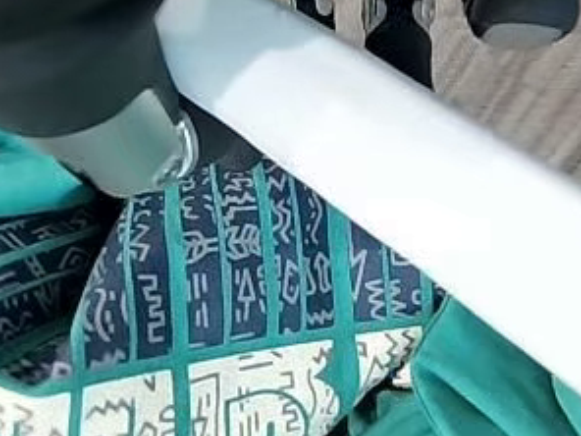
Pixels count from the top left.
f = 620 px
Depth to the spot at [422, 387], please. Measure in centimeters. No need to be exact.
around 14 cm
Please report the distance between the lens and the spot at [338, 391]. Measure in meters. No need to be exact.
around 0.14 m
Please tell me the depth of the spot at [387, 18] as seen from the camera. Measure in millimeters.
around 135 mm
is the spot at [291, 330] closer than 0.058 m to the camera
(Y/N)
N
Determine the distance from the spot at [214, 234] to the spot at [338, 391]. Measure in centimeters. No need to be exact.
around 4 cm
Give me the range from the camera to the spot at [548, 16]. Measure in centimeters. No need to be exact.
around 10 cm
